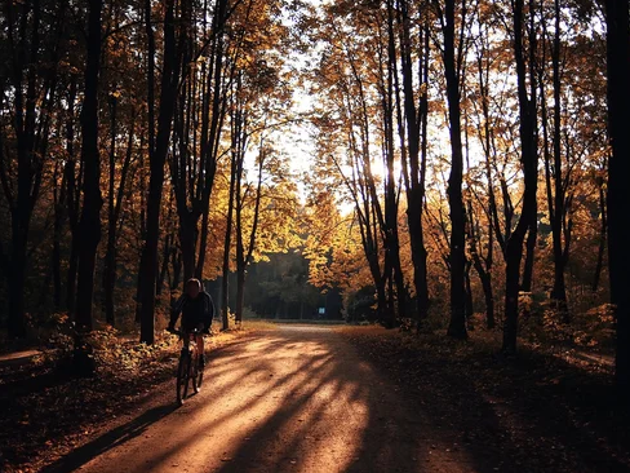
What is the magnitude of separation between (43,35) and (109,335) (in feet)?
43.8

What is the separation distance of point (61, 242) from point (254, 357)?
18.7m

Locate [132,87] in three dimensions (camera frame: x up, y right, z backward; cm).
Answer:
(469, -575, -1822)

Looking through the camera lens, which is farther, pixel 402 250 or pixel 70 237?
pixel 402 250

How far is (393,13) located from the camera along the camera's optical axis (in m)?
22.2

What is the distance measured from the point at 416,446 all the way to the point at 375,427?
3.36ft

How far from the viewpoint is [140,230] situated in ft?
109

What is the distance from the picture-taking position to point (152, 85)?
58.8 feet

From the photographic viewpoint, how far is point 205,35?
20.9 metres

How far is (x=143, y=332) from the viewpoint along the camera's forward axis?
17.5 metres

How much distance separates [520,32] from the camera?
547 inches

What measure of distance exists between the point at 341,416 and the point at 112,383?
15.7 feet

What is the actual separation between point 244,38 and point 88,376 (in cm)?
1254

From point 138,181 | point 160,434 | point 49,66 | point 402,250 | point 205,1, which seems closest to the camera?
point 160,434

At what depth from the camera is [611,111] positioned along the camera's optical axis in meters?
8.73

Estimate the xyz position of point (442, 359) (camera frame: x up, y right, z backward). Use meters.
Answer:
(-3.05, 3.14, -14.57)

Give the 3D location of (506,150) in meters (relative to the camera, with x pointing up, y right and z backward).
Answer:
(3.64, 8.11, -25.15)

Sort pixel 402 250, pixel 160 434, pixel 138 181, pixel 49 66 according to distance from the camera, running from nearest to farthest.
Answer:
pixel 160 434, pixel 49 66, pixel 138 181, pixel 402 250

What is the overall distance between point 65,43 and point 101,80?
2829 millimetres

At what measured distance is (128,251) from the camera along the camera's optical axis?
34.0m

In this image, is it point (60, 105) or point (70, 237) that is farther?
point (70, 237)

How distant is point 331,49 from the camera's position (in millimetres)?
26184

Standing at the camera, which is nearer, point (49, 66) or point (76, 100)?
point (49, 66)
